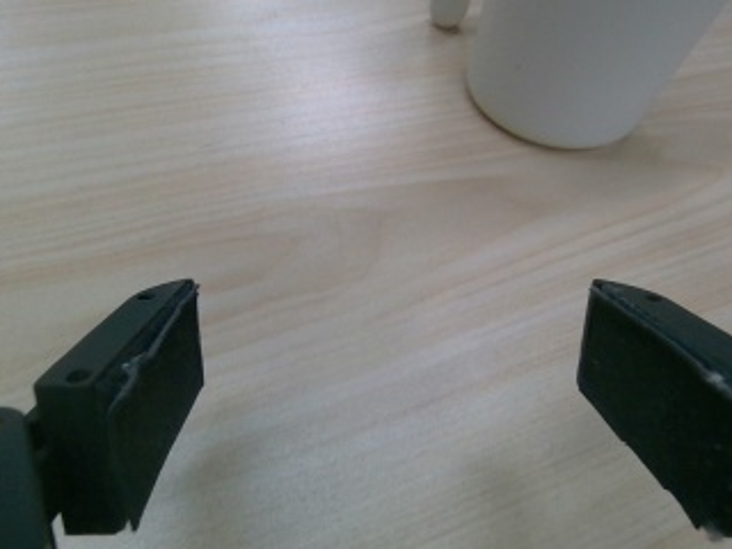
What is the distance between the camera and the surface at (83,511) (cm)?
I'd estimate 6.3 centimetres.
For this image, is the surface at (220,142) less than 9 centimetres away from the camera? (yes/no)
no
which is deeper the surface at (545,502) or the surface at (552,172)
Looks like the surface at (552,172).
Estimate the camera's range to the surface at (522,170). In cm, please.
I'd estimate 18.3 centimetres.
